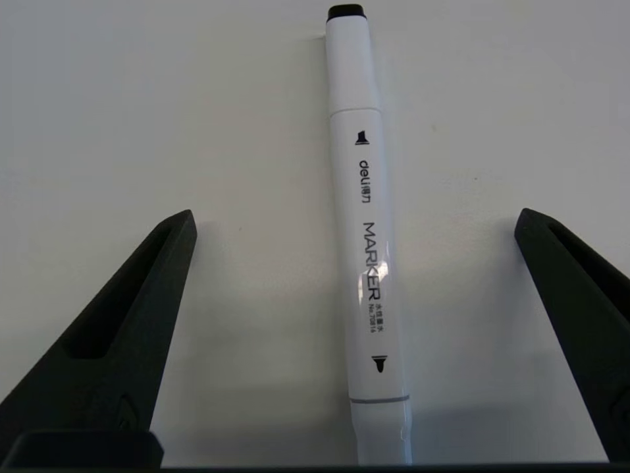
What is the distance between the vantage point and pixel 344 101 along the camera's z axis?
13.4 cm

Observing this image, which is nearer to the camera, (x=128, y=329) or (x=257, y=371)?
(x=128, y=329)

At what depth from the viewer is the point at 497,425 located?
4.76 inches

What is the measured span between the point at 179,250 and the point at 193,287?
0.113 ft

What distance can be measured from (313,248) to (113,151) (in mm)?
80

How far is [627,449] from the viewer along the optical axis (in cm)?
7.3

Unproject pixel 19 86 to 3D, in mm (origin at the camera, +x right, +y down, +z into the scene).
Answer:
(-110, -56, 162)

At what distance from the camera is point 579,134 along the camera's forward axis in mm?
139

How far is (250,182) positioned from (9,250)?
0.086m

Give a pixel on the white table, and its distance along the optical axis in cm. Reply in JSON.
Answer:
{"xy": [67, 118], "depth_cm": 15.8}

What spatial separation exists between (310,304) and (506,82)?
0.335ft

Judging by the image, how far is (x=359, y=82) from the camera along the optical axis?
13.4cm

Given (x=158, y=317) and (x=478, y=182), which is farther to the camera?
(x=478, y=182)

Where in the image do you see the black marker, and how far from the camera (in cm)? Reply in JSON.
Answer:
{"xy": [368, 263], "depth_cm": 12.1}

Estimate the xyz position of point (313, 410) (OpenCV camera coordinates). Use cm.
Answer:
(0.0, 5.3, 12.9)

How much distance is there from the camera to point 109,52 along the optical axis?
6.40 inches

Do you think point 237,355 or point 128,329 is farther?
point 237,355

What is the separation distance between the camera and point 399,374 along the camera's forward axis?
0.113 meters

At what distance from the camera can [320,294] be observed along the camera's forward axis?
0.137 metres
